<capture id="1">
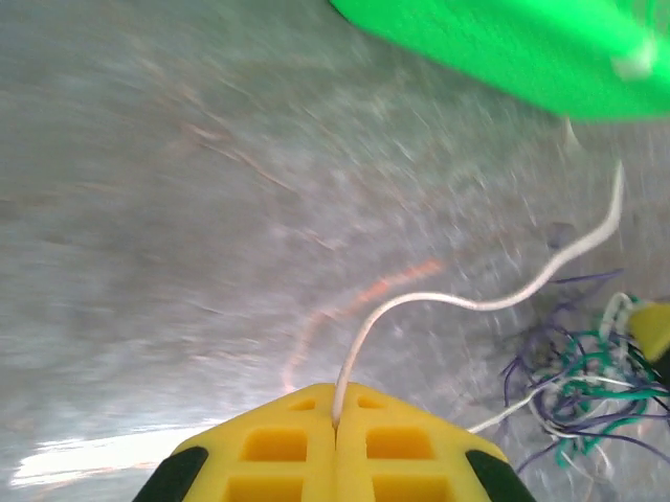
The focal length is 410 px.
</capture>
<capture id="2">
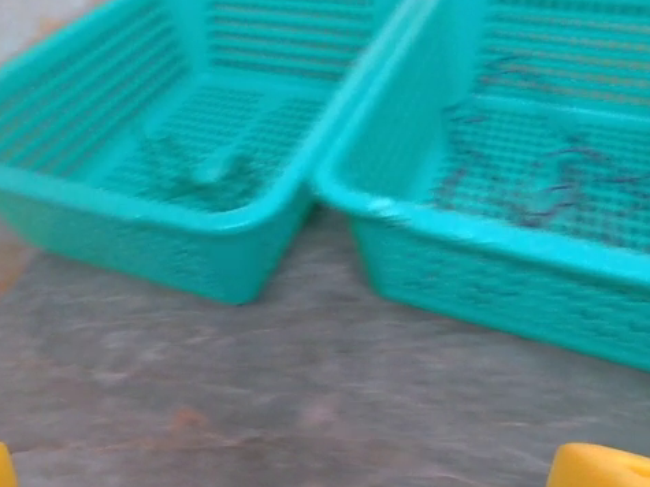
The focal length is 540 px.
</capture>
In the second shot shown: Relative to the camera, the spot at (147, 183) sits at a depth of 440 millimetres.
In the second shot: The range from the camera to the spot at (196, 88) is 560 millimetres.
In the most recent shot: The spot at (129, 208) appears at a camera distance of 257 millimetres.
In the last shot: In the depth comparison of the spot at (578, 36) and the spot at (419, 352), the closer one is the spot at (419, 352).
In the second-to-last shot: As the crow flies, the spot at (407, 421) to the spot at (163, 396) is 121 millimetres.
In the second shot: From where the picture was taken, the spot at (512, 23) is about 503 millimetres away.
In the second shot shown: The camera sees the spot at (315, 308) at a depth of 350 millimetres.
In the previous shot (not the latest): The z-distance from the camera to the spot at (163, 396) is 161 millimetres.
